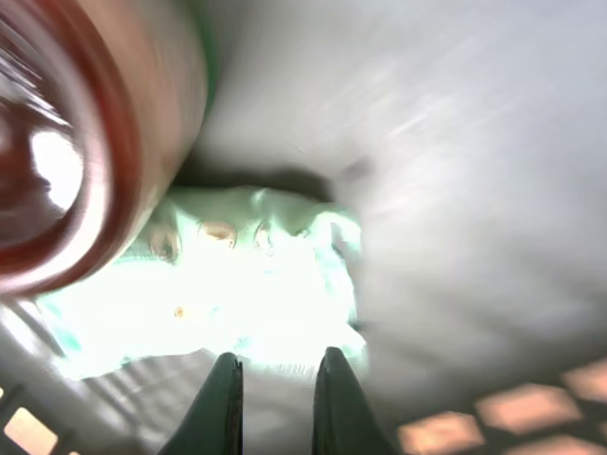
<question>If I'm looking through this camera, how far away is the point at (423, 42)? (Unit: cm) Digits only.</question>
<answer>11.6</answer>
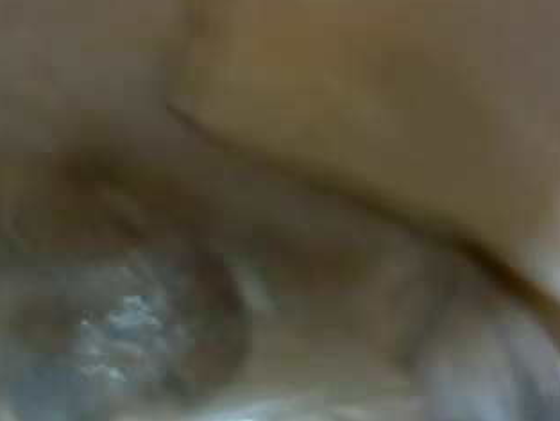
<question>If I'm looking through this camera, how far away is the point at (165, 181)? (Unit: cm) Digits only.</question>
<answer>8.7</answer>
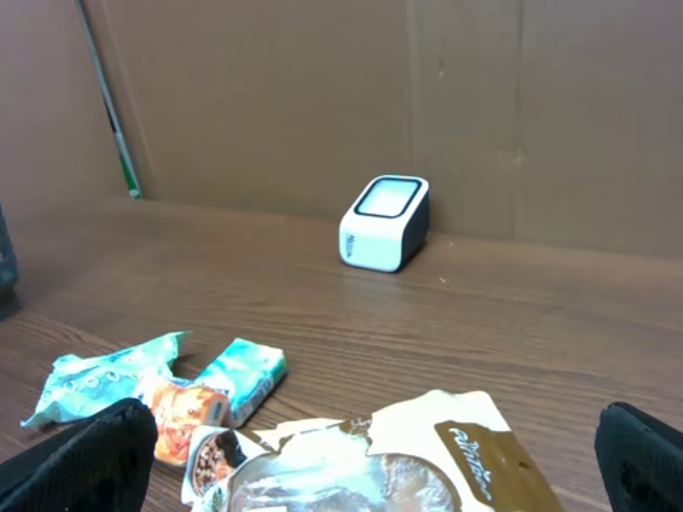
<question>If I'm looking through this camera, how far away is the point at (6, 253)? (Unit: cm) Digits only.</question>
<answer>56.6</answer>
